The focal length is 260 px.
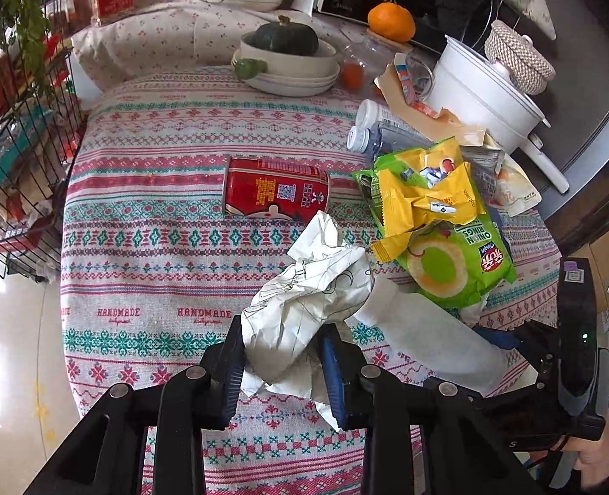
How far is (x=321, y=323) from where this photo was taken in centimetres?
9.8

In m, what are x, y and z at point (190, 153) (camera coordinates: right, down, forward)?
(-0.121, -0.103, 0.249)

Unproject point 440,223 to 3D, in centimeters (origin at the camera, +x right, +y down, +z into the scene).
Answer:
(13.7, -2.5, 23.5)

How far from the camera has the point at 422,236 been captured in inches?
9.02

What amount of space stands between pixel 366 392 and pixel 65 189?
33.8 cm

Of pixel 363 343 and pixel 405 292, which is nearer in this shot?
pixel 363 343

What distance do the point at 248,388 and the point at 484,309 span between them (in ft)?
0.933

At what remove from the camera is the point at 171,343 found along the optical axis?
0.517ft

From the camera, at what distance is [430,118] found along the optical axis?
32.8cm

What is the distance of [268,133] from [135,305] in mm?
238

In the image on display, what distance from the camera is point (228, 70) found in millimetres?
361

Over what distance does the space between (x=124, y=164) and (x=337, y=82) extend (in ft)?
1.196

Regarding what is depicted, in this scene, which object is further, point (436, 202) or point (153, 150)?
point (153, 150)

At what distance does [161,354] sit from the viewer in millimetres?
151

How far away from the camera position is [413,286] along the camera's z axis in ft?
0.777

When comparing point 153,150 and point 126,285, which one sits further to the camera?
point 153,150

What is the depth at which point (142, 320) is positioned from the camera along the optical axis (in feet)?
0.516

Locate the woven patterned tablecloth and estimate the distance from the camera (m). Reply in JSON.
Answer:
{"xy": [157, 267], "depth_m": 0.183}
